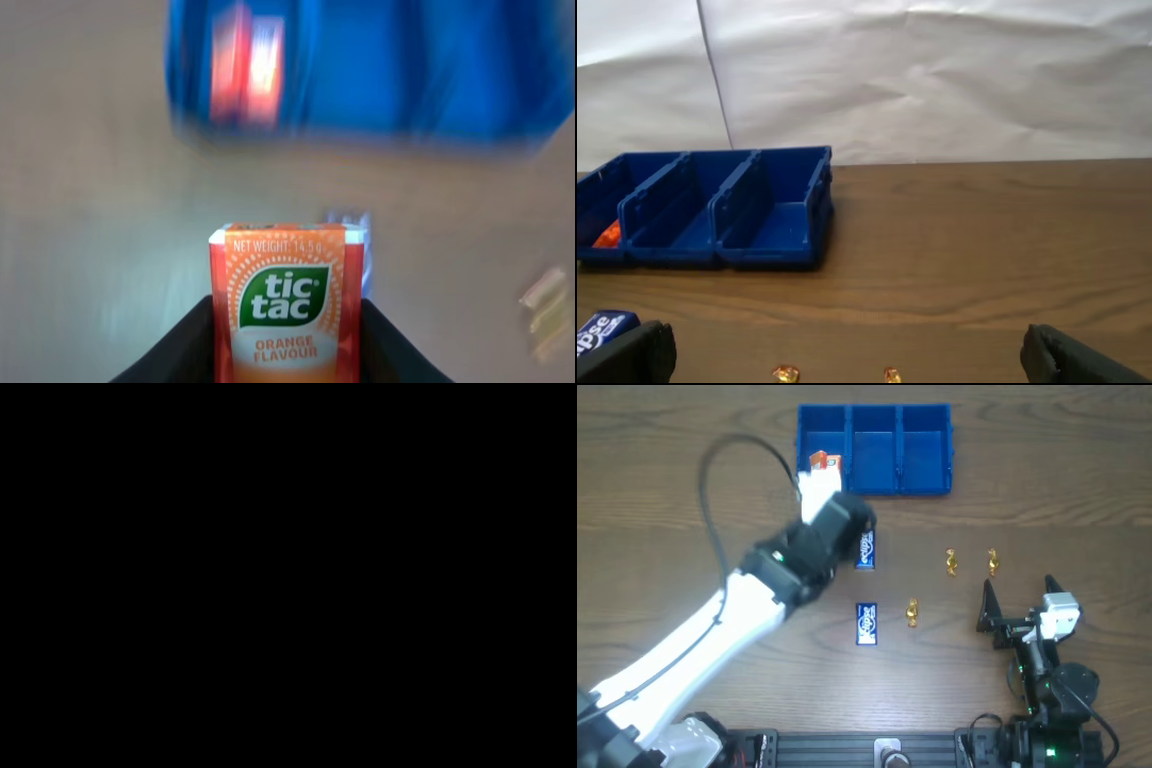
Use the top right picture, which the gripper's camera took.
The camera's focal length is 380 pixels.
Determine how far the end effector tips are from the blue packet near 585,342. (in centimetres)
Approximately 30.2 cm.
